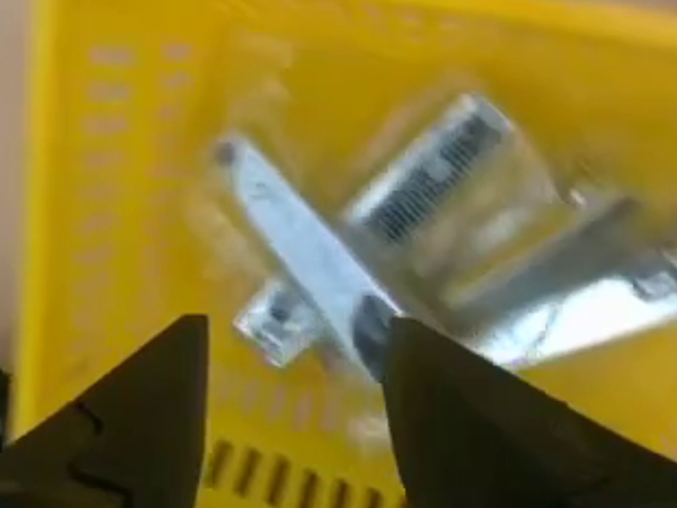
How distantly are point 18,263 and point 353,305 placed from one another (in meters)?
0.106

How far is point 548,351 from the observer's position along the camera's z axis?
0.518ft

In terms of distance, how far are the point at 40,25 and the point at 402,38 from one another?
7.7 centimetres

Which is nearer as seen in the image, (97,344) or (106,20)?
(106,20)

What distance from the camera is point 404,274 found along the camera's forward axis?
0.511 ft

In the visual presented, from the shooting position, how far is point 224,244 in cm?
16.9

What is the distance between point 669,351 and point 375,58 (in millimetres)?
94

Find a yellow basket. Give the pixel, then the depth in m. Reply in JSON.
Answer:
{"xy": [95, 152], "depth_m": 0.133}

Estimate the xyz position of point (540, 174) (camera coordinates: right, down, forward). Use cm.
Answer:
(4.0, -1.6, 15.1)

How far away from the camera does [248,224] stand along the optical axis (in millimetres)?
161

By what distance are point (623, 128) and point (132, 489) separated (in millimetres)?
132

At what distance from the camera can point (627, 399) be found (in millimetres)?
178

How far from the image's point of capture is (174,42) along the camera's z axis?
0.470 feet

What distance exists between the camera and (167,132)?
6.09 inches

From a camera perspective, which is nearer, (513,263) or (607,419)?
(513,263)

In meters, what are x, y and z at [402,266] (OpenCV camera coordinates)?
(0.013, 0.002, 0.156)

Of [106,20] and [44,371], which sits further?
[44,371]

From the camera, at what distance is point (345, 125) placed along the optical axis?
165 millimetres
